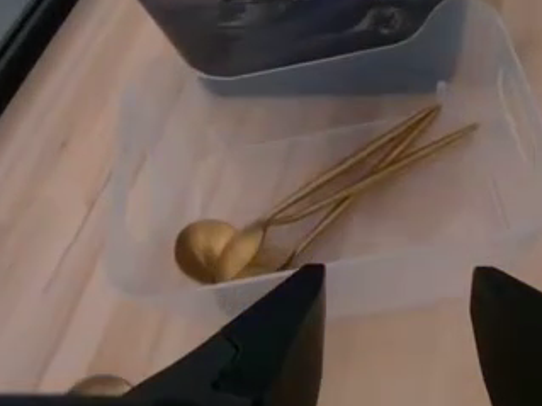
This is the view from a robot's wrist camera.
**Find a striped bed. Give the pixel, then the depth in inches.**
Can't see any striped bed.

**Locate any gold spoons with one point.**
303,213

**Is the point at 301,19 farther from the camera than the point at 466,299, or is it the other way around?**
point at 301,19

